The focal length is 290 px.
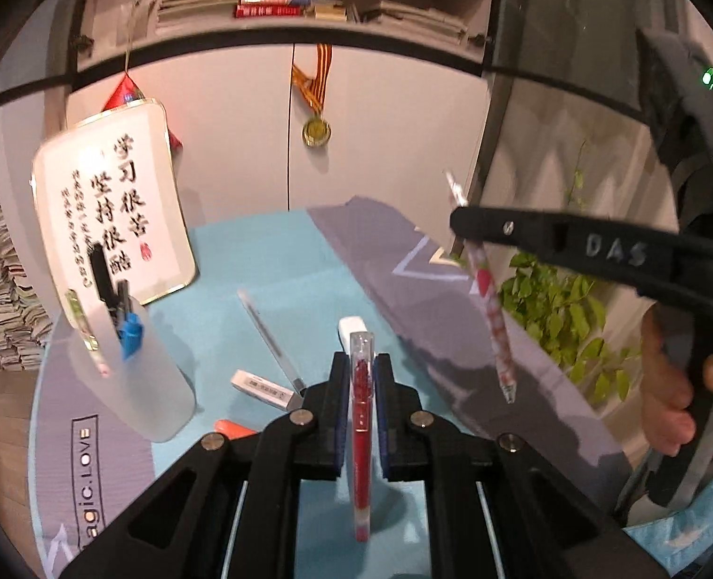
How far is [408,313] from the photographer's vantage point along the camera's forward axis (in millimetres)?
313

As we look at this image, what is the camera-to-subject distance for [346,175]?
65.4cm

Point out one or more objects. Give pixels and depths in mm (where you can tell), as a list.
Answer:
- checked pen [493, 321]: 144 mm
- red pen [359, 429]: 109 mm
- frosted cup [143, 385]: 141 mm
- thin clear pen [267, 336]
- white eraser [263, 390]: 216 mm

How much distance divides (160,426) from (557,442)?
1.104 feet

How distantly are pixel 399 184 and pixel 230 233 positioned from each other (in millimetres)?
477

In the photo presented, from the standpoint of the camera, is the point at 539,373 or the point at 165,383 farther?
the point at 539,373

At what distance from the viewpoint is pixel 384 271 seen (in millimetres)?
367

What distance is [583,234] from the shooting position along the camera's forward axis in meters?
0.066

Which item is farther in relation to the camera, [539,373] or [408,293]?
[408,293]

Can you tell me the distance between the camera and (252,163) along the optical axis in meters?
0.553

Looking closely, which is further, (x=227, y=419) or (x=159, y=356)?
(x=227, y=419)

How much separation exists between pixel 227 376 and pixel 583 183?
30.80 inches

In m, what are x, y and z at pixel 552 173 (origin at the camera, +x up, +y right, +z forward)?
(0.302, 0.506, 0.579)

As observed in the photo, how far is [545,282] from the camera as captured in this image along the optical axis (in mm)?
443

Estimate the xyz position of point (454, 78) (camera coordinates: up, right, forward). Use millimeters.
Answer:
(534, 243, 555)

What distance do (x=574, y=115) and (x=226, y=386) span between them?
85.6 cm

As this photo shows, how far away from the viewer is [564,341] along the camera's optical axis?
542 mm

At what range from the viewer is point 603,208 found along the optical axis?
468mm
